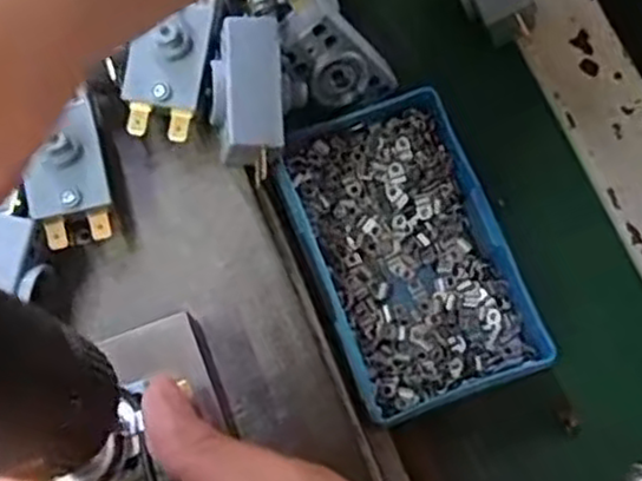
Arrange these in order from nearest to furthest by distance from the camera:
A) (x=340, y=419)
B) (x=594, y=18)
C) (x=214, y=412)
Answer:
(x=214, y=412) < (x=340, y=419) < (x=594, y=18)

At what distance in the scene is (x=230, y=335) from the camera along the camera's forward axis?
0.29 meters

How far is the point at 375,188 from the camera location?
12.82 inches

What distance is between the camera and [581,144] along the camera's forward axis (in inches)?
13.35

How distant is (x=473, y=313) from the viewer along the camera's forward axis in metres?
0.32

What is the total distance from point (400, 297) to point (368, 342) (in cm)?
2.2

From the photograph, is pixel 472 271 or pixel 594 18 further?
pixel 594 18

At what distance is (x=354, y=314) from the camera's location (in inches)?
12.37

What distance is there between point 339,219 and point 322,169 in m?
0.02

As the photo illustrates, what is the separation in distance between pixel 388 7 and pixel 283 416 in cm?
18.1

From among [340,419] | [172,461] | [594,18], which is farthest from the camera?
[594,18]

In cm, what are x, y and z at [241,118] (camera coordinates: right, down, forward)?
(-2.7, -4.2, 28.2)

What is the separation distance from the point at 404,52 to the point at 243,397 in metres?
0.16

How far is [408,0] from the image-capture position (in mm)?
358

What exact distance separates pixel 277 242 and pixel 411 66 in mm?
106

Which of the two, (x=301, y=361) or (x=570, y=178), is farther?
(x=570, y=178)

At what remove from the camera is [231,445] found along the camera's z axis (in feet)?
0.73

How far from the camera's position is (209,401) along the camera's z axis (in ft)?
0.85

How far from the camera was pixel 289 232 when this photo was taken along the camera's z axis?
0.30 meters

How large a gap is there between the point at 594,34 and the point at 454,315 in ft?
0.45

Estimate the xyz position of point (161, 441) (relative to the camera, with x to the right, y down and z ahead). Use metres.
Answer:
(-0.044, 0.056, 0.226)

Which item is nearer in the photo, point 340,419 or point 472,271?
point 340,419

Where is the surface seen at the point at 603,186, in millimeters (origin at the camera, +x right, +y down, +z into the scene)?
(113, -21, 334)
